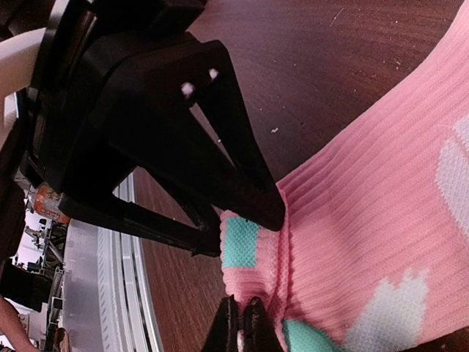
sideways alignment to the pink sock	Right: 1.6 inches.
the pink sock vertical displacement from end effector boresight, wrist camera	Up: 1.2 inches.
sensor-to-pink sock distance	2.8 inches.
